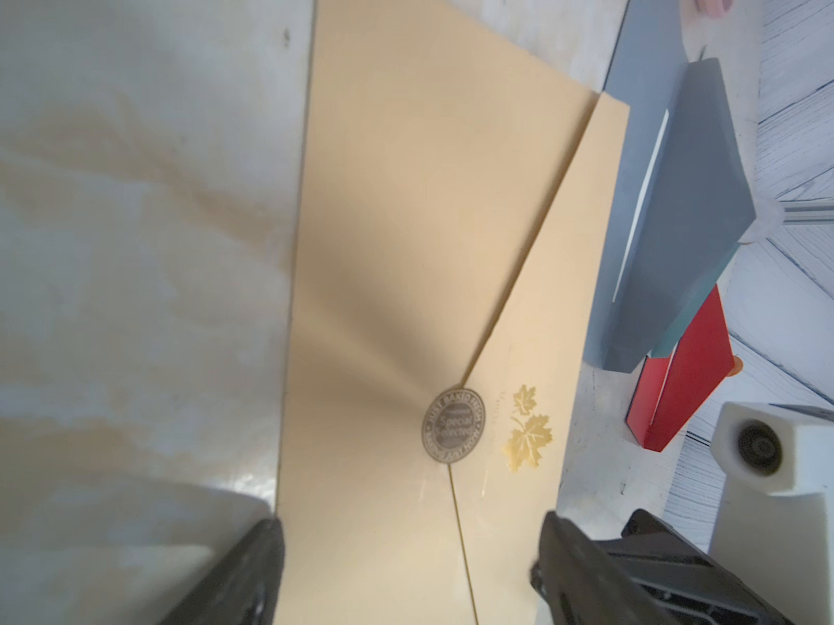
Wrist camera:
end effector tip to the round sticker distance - 4 cm.
